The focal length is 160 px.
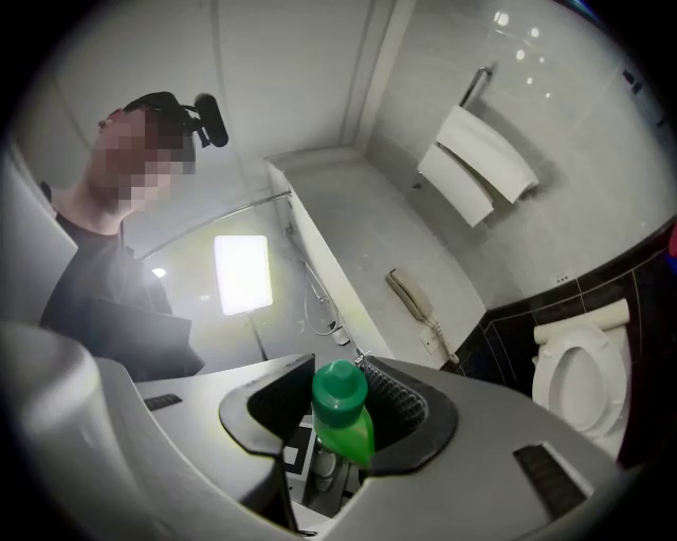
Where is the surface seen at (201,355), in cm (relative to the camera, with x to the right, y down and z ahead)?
(-107.6, 64.3, 91.6)

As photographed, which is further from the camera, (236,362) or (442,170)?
(236,362)

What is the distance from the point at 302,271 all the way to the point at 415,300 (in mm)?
843

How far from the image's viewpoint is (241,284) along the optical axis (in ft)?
2.454

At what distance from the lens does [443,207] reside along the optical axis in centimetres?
67.5

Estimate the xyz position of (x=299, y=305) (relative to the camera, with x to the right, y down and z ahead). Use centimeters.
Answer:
(-28.6, 23.4, 107.9)

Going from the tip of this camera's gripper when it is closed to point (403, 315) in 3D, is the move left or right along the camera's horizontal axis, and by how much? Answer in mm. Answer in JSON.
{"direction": "right", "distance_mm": 243}

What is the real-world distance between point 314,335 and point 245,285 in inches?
21.93

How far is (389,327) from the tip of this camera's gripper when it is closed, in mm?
500

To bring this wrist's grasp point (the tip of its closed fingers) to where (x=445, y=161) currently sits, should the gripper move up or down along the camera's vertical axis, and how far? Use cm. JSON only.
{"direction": "up", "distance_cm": 49.6}

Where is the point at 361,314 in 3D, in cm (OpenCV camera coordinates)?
(7.9, 16.7, 61.7)

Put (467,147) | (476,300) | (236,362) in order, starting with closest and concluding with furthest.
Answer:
(467,147) < (476,300) < (236,362)

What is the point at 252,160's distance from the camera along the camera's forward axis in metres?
0.685

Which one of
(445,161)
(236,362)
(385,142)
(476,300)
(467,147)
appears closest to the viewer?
(467,147)

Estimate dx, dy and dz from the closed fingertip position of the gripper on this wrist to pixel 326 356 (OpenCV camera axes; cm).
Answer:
(-9.7, 54.1, 94.0)

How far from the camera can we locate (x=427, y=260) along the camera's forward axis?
694mm

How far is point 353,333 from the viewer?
33.66 inches

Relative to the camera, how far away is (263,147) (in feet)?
2.168

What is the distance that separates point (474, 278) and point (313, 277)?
0.950 meters

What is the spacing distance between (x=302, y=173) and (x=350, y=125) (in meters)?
0.444

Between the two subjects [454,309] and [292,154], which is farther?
[292,154]

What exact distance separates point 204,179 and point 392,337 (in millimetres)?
1147

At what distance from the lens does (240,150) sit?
604mm

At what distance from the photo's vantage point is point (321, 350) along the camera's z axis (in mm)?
1040

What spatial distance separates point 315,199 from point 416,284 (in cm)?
59.5

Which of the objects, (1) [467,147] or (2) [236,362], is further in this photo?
(2) [236,362]

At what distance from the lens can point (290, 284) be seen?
44.14 inches
